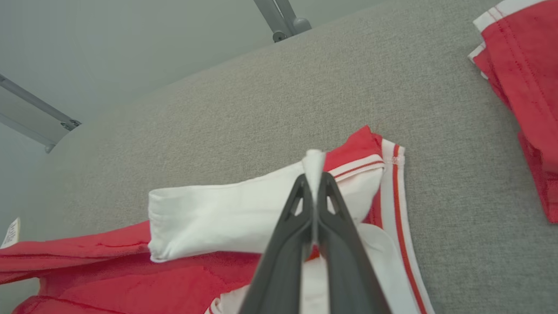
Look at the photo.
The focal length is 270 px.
* **foreground pick, point <82, 276> vs point <344, 157>:** point <344, 157>
* **depth of point <45, 251>:** 27 cm
* **Euclidean point <45, 251>–point <38, 139>:** 108 cm
* **straight-line distance point <469, 126> to point <205, 160>:** 25 cm
* **point <106, 64> distance from viewpoint:** 87 cm
* **point <469, 126> camera distance:** 18 cm
* **dist point <82, 276> to point <106, 64>:** 78 cm
* **point <38, 139> camera depth:** 109 cm
